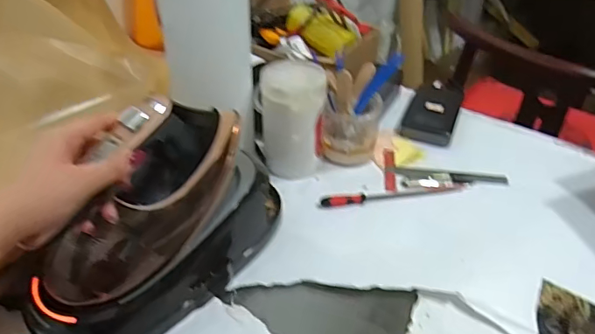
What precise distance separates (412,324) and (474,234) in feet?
0.520

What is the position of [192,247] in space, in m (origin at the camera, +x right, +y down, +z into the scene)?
(-0.111, 0.085, 0.527)

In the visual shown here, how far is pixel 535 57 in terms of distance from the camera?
0.954 m

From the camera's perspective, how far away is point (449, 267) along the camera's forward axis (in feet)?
1.950

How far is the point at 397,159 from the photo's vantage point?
744 millimetres

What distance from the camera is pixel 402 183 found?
0.701 m

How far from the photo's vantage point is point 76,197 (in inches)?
16.00

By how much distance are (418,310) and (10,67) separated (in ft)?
2.187

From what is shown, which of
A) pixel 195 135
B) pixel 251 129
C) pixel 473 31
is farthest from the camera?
pixel 473 31

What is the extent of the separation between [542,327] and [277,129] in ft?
1.231

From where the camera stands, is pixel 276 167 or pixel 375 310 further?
pixel 276 167

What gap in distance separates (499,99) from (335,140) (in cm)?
79.0

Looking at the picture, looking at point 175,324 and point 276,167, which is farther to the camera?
point 276,167

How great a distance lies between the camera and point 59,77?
2.288 ft

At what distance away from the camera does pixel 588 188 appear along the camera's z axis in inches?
27.23

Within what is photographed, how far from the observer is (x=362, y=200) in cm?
66.4

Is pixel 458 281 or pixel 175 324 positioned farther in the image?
pixel 458 281

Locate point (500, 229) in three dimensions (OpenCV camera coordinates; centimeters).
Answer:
(25.3, 7.8, 63.1)

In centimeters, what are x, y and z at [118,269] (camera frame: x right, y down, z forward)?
(-17.6, 10.1, 49.4)

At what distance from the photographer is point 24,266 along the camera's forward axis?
545 millimetres

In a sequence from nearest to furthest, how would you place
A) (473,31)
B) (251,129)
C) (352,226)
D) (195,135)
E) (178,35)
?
1. (195,135)
2. (178,35)
3. (352,226)
4. (251,129)
5. (473,31)

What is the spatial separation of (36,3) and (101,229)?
1.365 ft

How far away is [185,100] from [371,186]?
0.278 meters
